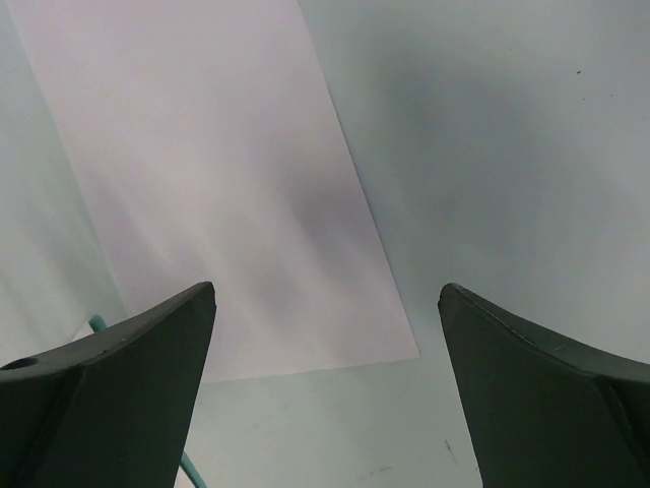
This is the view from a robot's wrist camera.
closer one? the spot at [598, 105] / the spot at [290, 176]
A) the spot at [290, 176]
B) the spot at [598, 105]
B)
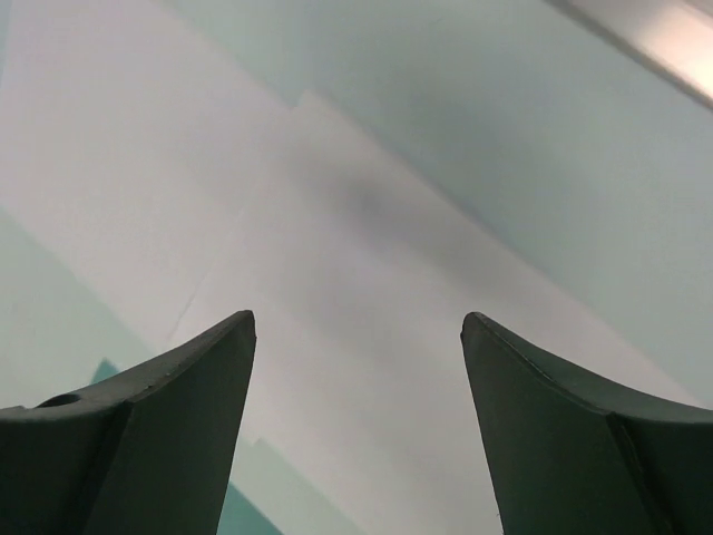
closer one? the spot at [398, 319] / the spot at [208, 455]
A) the spot at [208, 455]
B) the spot at [398, 319]
A)
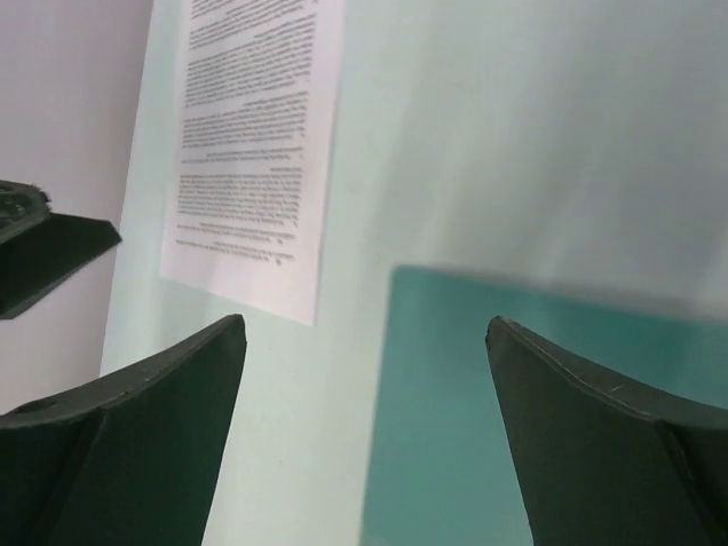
closer one? the spot at [348, 16] / the spot at [197, 512]
A) the spot at [197, 512]
B) the spot at [348, 16]
A)
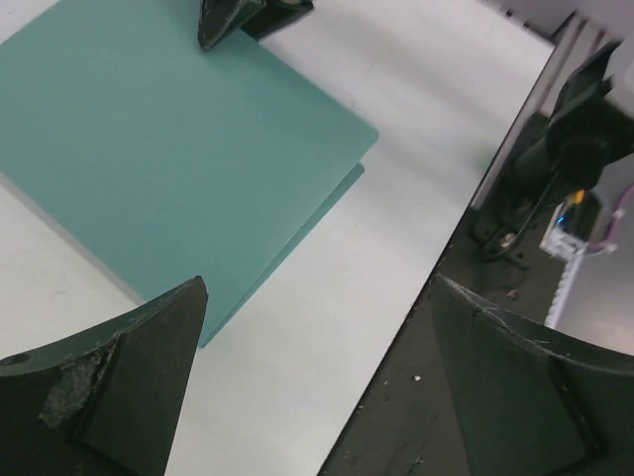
closer one? the spot at [617, 252] / the spot at [70, 297]
A) the spot at [617, 252]
B) the spot at [70, 297]
B)
